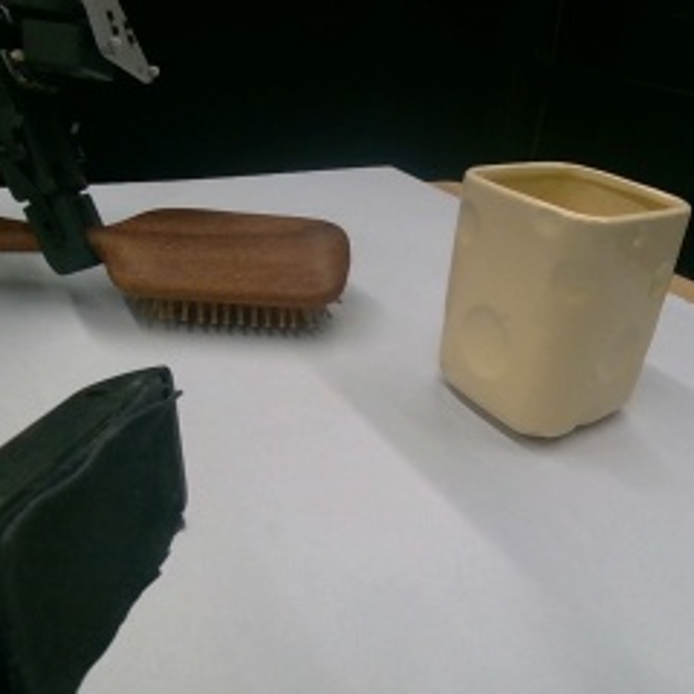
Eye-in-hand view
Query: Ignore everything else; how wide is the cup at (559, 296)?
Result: 9.5cm or so.
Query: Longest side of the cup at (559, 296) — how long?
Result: Estimated 13.6cm.
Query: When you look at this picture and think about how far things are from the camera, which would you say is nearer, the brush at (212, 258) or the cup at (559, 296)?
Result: The cup is in front.
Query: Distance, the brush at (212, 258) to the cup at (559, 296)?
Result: It's about 19.5cm.
